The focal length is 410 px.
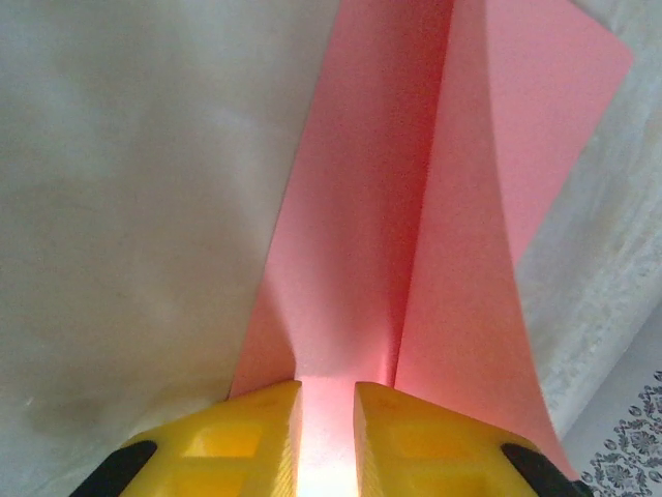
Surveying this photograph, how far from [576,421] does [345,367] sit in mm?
652

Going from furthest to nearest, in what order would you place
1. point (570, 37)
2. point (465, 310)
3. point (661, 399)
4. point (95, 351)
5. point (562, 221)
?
point (661, 399) > point (562, 221) > point (465, 310) > point (570, 37) > point (95, 351)

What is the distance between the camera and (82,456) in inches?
2.55

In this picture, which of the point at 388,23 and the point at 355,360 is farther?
the point at 355,360

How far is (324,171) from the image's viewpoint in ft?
0.224

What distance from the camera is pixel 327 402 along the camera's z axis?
10.4 centimetres

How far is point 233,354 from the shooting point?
0.075 meters

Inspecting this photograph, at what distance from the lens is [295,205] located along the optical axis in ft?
0.223

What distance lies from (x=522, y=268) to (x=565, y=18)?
84 mm

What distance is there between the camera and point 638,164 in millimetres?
180

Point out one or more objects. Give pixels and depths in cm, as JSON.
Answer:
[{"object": "paper", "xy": [363, 228], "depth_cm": 8.1}]

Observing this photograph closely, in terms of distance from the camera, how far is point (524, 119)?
10.1cm

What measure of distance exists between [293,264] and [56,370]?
3.9 centimetres

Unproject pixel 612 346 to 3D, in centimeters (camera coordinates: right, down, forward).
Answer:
(30.3, 9.9, 42.2)

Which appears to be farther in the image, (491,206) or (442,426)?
(491,206)

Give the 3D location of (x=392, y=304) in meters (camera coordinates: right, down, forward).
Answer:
(0.017, 0.013, 0.102)

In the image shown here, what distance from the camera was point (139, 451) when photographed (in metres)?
0.061

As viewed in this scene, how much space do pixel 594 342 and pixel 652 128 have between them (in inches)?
8.69
